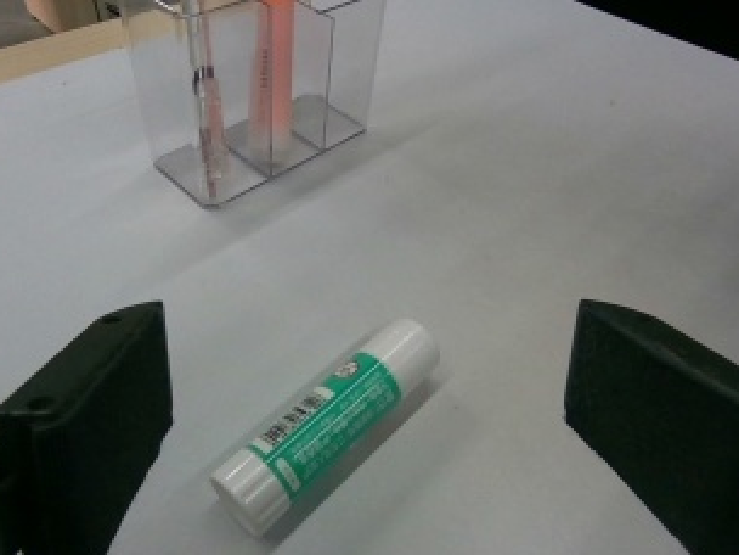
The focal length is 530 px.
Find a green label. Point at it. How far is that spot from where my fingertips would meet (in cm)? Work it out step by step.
Where the fingertips would meet: at (373, 327), depth ≈ 11.4 cm
Green label: at (334, 415), depth ≈ 18.3 cm
Ahead = object depth − fingertip depth = 18.3 − 11.4 = 6.9 cm
Right of the fingertips ≈ -0.7 cm
Down from the fingertips ≈ 3.5 cm
Straight-line distance = √(ahead² + right² + down²) = √(6.9² + (-0.7)² + 3.5²) = 7.8 cm
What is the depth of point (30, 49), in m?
0.43
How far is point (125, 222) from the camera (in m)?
0.27
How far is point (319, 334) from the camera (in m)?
0.23
